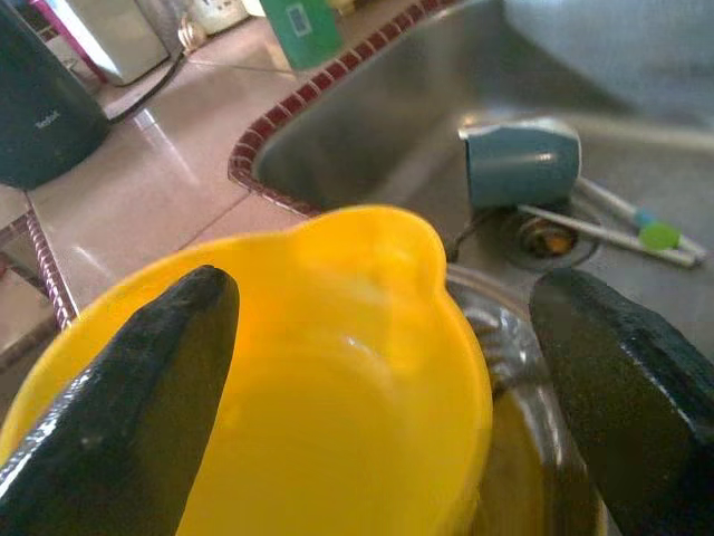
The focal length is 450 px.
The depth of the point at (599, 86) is 438 mm.
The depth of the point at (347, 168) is 476 mm.
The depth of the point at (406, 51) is 480 mm.
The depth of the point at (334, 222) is 150 mm.
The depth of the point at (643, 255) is 371 mm.
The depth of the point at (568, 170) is 396 mm.
